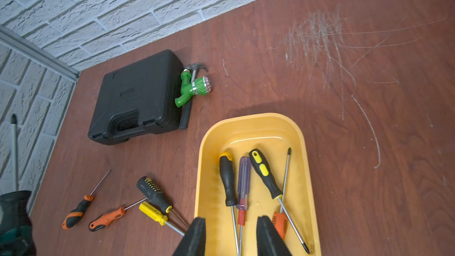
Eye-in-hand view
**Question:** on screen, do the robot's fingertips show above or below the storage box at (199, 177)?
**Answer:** In the picture, the robot's fingertips are below the storage box at (199, 177).

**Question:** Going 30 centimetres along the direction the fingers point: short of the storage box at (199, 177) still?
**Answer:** no

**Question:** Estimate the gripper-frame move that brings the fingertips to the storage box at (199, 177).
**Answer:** It's 5.4 centimetres left, 10.1 centimetres down and 15.3 centimetres forward in the gripper's frame.

